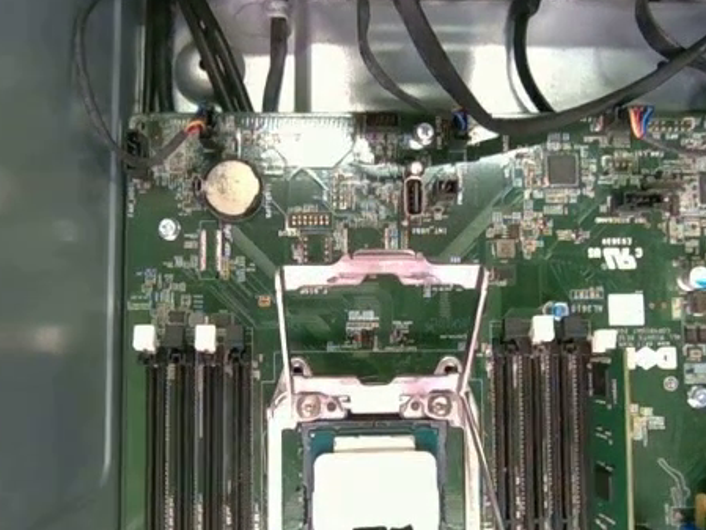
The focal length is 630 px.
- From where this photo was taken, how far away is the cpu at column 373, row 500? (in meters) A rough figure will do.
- 0.21 m.
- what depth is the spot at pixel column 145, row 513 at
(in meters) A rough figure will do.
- 0.21 m.
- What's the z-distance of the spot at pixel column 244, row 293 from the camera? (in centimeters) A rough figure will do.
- 23 cm.
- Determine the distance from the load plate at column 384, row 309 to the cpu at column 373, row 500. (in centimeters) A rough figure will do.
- 7 cm.
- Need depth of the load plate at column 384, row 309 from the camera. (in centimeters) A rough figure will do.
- 23 cm.
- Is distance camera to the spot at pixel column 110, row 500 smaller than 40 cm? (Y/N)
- Y.
